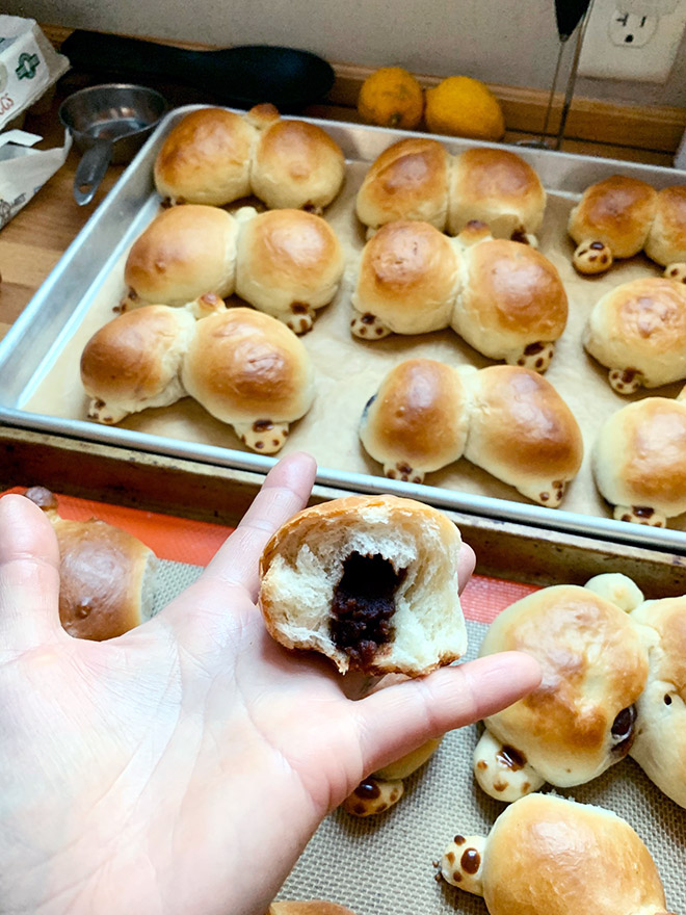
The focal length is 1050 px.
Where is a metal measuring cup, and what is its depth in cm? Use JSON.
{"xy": [108, 129], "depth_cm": 71.9}
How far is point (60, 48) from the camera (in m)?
0.721
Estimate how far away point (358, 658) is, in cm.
38.4
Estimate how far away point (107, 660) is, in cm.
38.3
